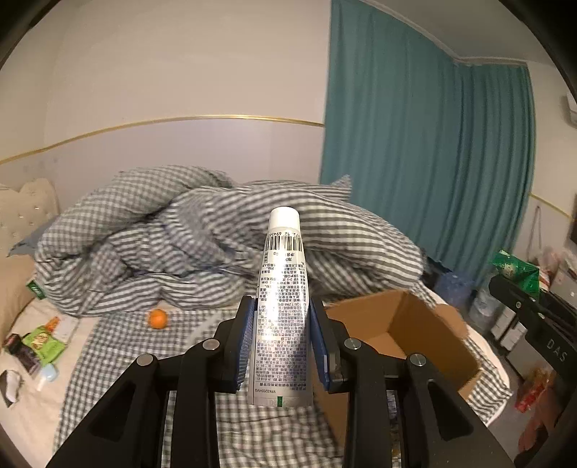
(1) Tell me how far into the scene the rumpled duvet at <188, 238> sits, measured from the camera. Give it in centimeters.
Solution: Approx. 51.4 cm
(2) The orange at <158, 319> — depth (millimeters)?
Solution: Approx. 499 mm
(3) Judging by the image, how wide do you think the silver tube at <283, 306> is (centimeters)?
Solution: Approx. 2.8 cm
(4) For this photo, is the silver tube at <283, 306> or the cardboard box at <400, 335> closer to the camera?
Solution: The silver tube
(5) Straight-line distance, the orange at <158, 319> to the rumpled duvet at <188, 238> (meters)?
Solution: Approx. 0.232 m
